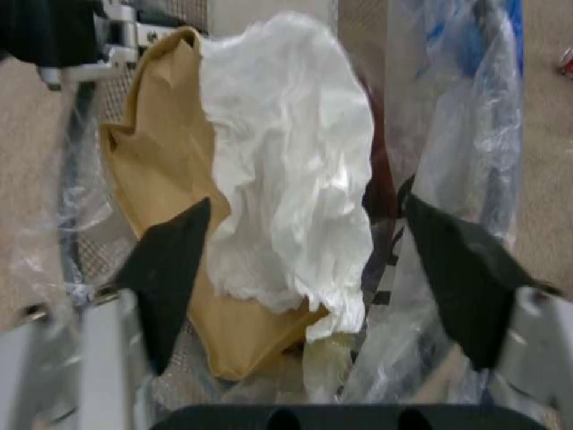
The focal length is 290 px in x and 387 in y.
how far is pixel (532, 128) from pixel (552, 107) in real life
[millimeters] No need to be exact. 69
How far away from the viewer does pixel (542, 194) sit? [millimeters] No need to be exact. 552
Say the depth of pixel (533, 68). [millimeters] No need to be exact. 671
